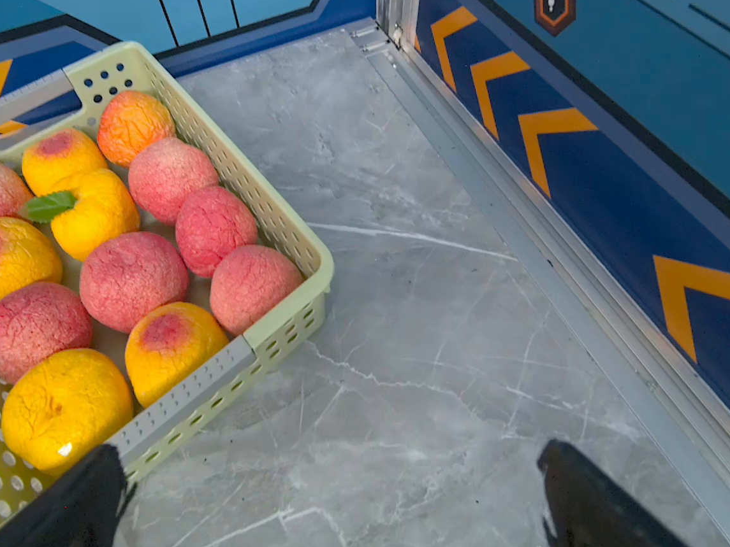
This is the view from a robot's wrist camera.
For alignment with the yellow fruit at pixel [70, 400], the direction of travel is left.
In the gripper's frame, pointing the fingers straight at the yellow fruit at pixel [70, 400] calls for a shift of 14.5 cm to the left and 10.0 cm down.
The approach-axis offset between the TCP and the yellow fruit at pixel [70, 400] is 10.8 cm.
